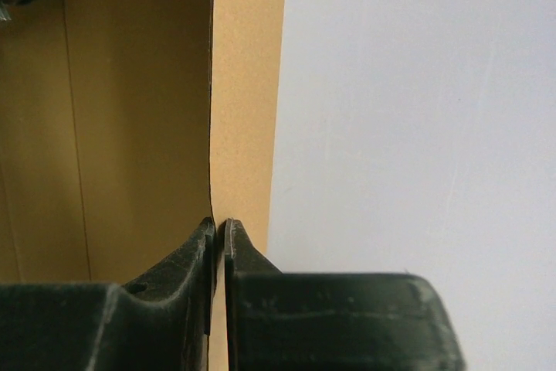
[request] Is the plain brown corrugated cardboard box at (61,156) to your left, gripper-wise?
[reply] yes
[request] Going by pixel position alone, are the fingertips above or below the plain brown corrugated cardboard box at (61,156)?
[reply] below
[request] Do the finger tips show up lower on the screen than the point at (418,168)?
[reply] yes
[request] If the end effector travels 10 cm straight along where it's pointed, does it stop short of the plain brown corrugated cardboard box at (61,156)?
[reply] no
